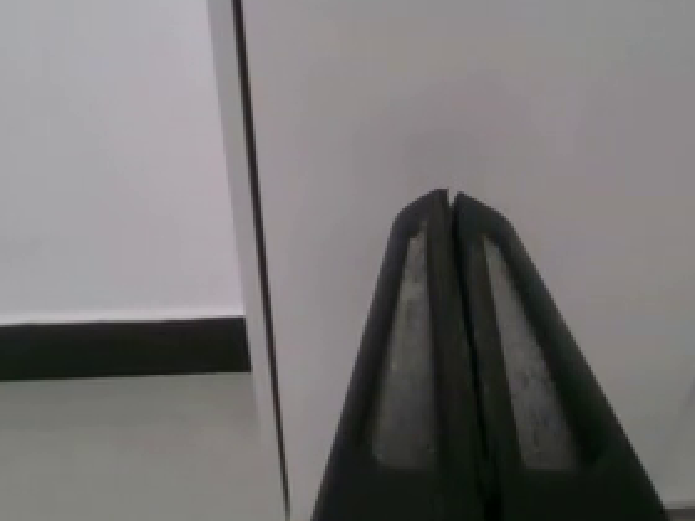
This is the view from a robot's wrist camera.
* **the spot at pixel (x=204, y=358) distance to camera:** 76.2cm
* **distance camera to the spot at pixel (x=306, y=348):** 39.1cm
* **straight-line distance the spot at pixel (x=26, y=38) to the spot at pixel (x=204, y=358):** 32.4cm
